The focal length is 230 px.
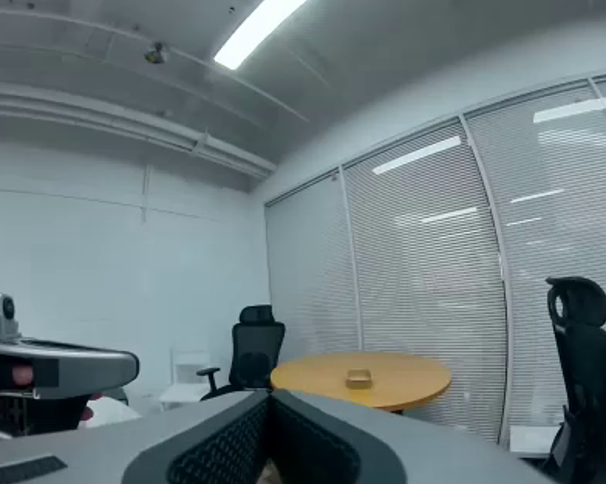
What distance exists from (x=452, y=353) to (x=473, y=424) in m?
0.509

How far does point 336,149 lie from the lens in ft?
6.847

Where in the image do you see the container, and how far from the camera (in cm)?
(359, 376), 95.0 cm

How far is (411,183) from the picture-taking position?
1625 millimetres

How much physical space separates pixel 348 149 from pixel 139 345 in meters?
2.413

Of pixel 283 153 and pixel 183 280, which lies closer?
pixel 183 280

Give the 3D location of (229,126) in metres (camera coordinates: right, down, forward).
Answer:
(-0.844, -1.402, 2.598)

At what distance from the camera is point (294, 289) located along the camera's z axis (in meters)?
2.193

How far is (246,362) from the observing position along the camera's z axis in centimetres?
163.7

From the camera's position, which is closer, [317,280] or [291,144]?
[317,280]

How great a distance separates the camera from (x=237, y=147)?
2.139m

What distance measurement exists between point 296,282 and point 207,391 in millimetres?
1226

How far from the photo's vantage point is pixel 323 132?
2.192m

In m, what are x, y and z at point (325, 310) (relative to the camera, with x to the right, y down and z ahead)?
(0.198, 0.578, 1.939)

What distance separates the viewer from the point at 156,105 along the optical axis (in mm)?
1993

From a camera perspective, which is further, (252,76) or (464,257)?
(252,76)

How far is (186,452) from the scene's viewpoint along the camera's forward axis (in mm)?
50

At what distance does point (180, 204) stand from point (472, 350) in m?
2.626
